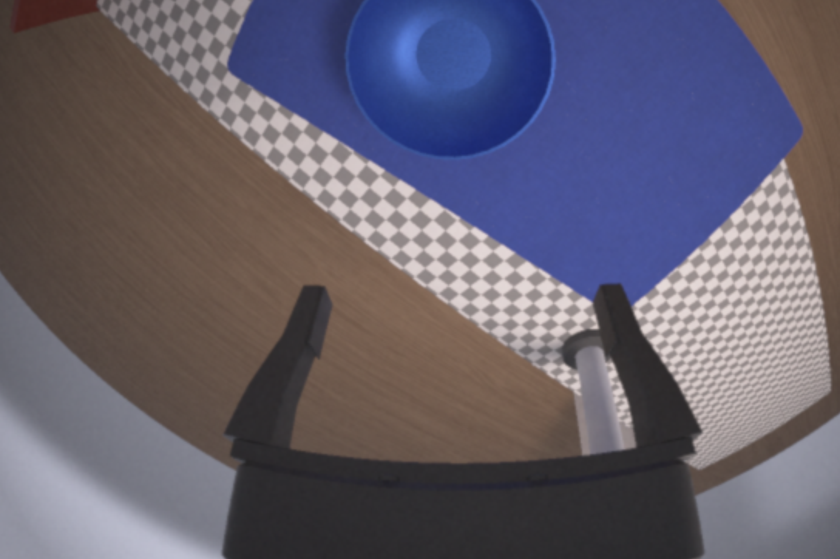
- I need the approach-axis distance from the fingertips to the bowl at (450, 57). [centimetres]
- around 32.2 centimetres
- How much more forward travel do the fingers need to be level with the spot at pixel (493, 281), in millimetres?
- around 266 millimetres
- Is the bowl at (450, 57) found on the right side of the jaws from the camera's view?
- no
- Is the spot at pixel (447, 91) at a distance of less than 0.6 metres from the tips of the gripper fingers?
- yes
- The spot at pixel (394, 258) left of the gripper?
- yes
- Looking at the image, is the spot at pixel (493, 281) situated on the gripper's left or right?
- right
